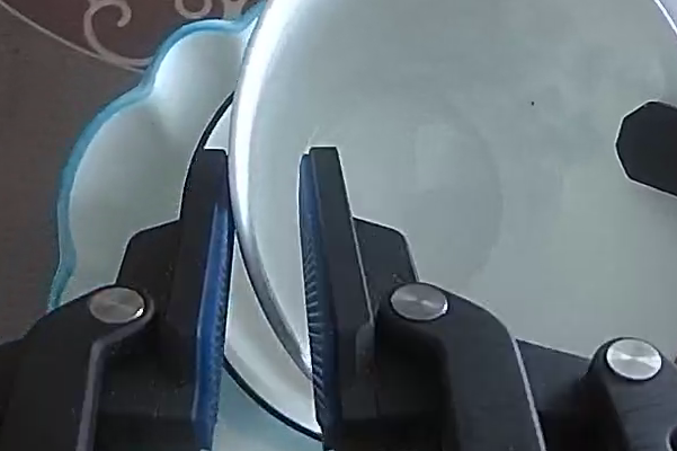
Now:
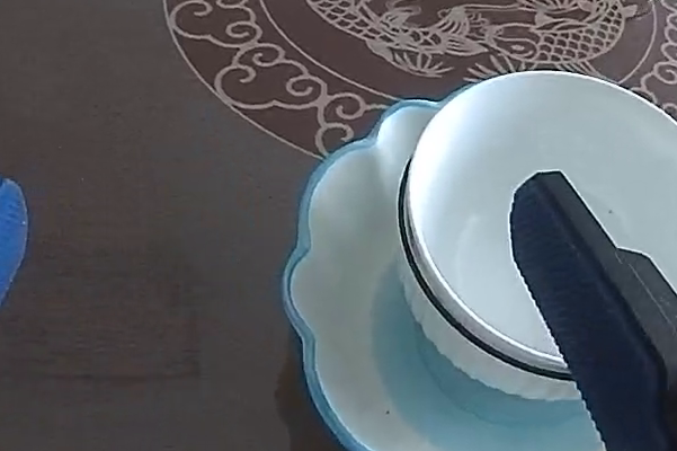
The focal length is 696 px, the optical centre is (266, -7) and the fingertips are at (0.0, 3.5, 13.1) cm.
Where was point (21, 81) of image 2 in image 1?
out of view
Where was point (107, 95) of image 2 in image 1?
out of view
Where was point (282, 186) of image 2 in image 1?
[40, 111]
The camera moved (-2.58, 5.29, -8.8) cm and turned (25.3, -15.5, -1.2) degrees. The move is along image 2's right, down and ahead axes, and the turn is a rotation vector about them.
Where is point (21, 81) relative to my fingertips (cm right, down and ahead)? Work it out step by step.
In image 1: out of view, so can't triangulate
Estimated depth: about 35.0 cm
Right of the camera: about -12.9 cm
Down from the camera: about 4.7 cm
From the fingertips = (right, down, depth) - fingertips = (-12.9, 4.7, 35.0) - (0.0, 3.5, 13.1) = (-12.9, 1.2, 21.9) cm
Would the fingertips close on that exact spot? no
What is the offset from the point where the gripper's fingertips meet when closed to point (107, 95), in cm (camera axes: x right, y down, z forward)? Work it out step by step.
In image 1: out of view, so can't triangulate
Estimated depth: about 34.4 cm
Right of the camera: about -8.0 cm
Down from the camera: about 5.2 cm
From the fingertips = (right, down, depth) - fingertips = (-8.0, 5.2, 34.4) - (0.0, 3.5, 13.1) = (-8.0, 1.7, 21.3) cm
Would the fingertips close on that exact spot? no
